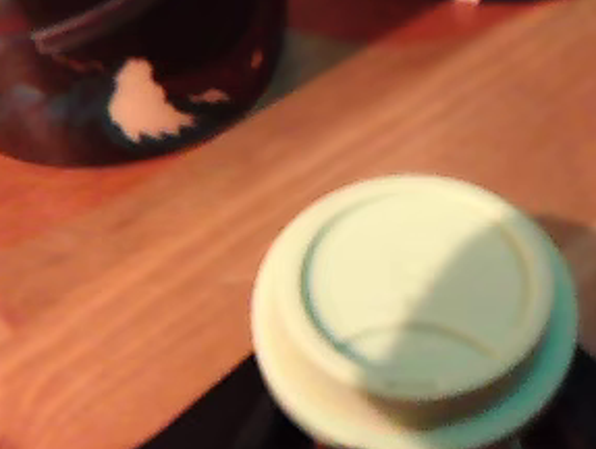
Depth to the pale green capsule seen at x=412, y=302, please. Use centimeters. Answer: That's 9.4 cm.
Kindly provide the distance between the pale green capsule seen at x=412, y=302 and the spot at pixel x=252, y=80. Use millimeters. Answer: I'd say 90 mm.
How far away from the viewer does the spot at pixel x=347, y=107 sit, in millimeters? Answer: 180 mm or so.
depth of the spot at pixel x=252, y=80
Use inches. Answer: The spot at pixel x=252, y=80 sits about 6.9 in away.
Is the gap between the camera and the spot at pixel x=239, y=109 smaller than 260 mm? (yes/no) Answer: yes
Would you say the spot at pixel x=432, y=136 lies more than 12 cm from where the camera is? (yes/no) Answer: yes
